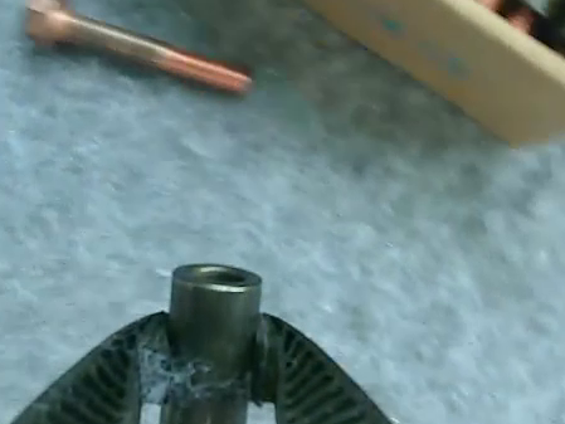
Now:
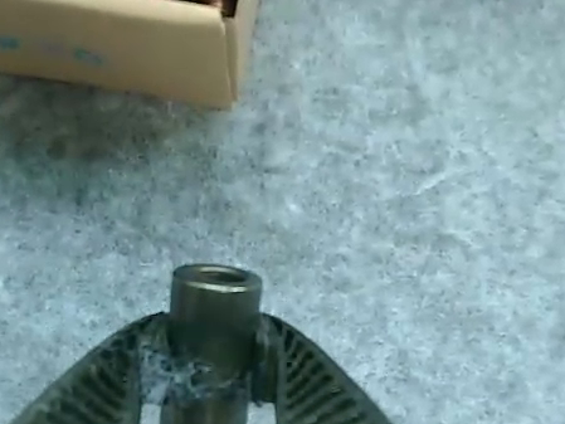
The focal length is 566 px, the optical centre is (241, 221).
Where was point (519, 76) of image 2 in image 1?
out of view
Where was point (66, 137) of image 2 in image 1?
[369, 110]
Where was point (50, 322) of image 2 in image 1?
[294, 258]
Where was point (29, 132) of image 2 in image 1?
[339, 92]
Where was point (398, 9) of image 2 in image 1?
out of view
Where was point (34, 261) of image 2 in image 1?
[301, 202]
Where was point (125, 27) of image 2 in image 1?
[523, 73]
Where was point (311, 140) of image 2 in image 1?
out of view
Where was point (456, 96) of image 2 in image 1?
out of view
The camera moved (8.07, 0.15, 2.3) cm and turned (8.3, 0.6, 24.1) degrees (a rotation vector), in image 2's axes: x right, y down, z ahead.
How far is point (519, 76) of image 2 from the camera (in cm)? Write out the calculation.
Match in image 1: out of view, so can't triangulate
Depth by eye ≈ 17.0 cm
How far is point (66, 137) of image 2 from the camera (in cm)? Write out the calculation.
Match in image 1: (369, 110)
Lens distortion: small
Corrected for the turn = (369, 110) rotated by (-8.3, -0.6, -24.1) degrees = (322, 151)
Parallax in x = 322 − 66 = 256 px
Pixels from centre = 322 − 241 = 81 px
Depth = (focal length × move right − pixels from centre × move ahead) ÷ parallax = (566 × 8.07 − 81 × 2.3) ÷ 256 = (4567.62 − 186.3) ÷ 256 = 4381.32 ÷ 256 = 17.1 cm
